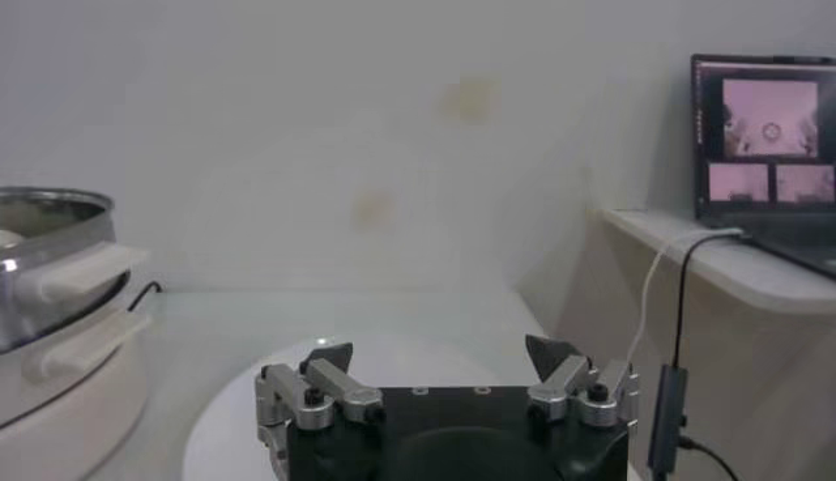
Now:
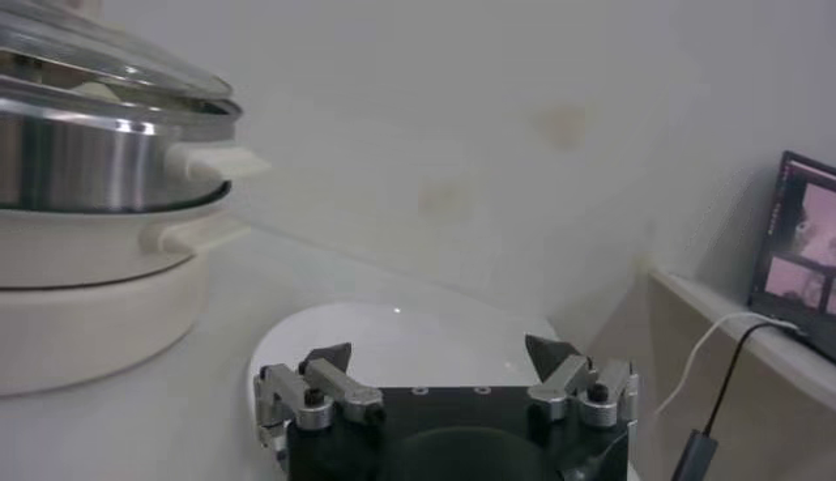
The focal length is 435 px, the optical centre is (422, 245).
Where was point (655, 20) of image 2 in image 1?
out of view
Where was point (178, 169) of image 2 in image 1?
[31, 297]
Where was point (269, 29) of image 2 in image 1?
[149, 101]
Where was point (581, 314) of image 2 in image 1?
[546, 274]
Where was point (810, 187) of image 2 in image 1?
[727, 83]
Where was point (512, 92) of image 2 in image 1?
[403, 85]
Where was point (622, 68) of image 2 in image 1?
[502, 27]
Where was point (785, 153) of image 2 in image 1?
[693, 58]
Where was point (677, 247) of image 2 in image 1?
[617, 182]
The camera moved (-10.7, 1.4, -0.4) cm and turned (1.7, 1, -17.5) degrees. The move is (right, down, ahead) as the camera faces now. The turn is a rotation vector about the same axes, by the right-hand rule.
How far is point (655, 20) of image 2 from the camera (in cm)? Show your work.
Match in image 1: out of view, so can't triangulate
Estimated depth ≈ 63.3 cm
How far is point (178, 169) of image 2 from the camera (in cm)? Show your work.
Match in image 1: (31, 297)
Lens distortion: small
With the camera's turn undone = (31, 297) rotated by (-1.7, -1, 17.5) degrees = (18, 188)
Shift in x = 18 − 178 = -160 px
Pixels from centre = 18 − 422 = -404 px
Depth = (focal length × move right − pixels from centre × move ahead) / shift = (435 × (-10.7) − (-404) × (-0.4)) / (-160) = (-4654.5 − 161.6) / (-160) = -4816.1 / (-160) = 30.1 cm
